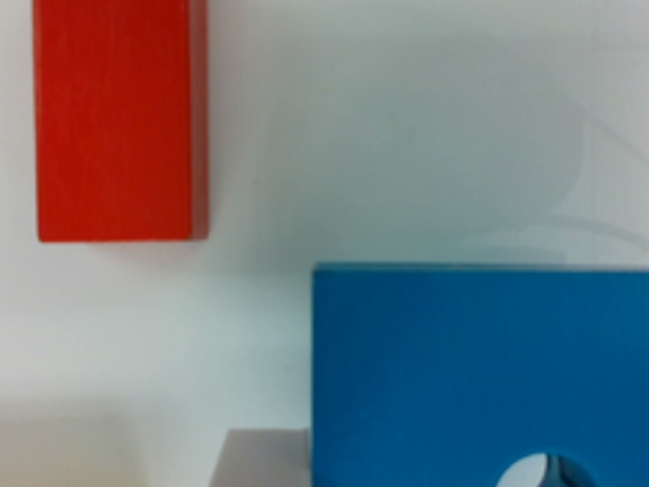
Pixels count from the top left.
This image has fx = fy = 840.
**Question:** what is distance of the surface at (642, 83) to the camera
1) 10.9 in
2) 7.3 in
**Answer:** 2

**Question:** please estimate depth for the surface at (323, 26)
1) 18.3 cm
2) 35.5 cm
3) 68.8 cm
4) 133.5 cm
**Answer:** 1

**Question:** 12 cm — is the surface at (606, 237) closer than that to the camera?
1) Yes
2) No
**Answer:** 2

